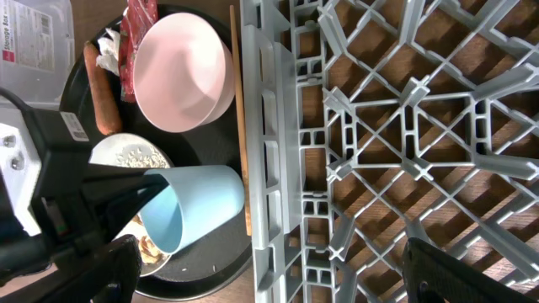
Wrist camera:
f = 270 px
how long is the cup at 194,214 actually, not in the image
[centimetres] 10.0 centimetres
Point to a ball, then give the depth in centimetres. Ball not found
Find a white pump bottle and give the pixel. No white pump bottle in this image
